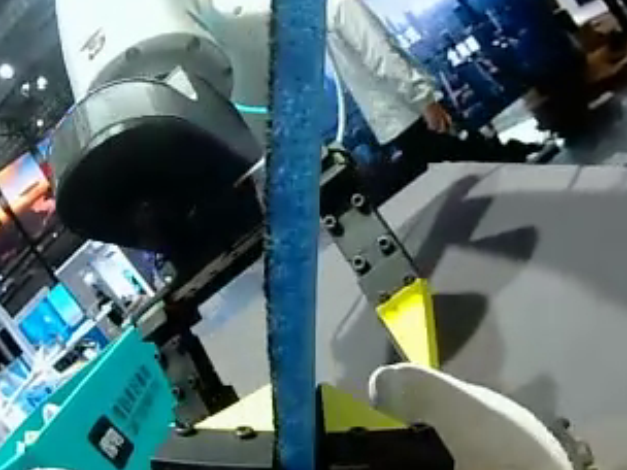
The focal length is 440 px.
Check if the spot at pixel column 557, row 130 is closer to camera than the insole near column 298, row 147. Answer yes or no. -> No
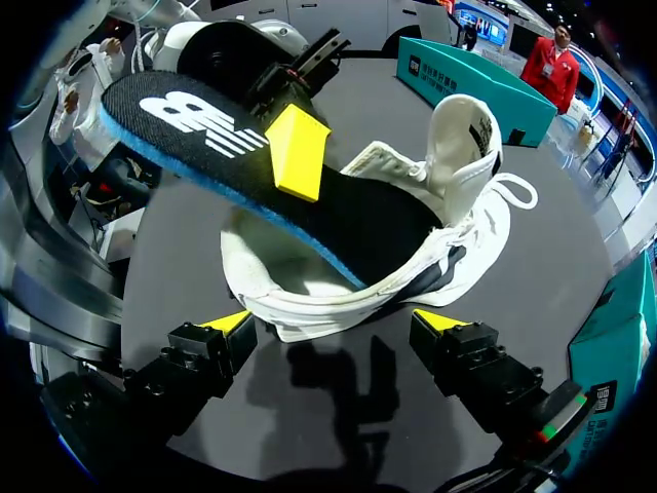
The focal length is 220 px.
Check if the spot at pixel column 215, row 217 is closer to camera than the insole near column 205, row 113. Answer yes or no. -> No
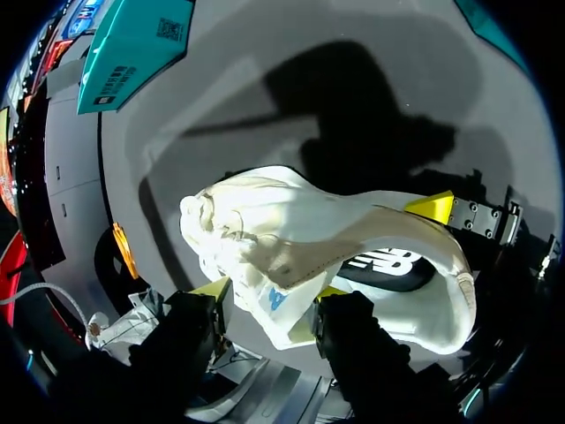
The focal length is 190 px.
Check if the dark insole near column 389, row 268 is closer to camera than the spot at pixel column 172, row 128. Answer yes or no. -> Yes
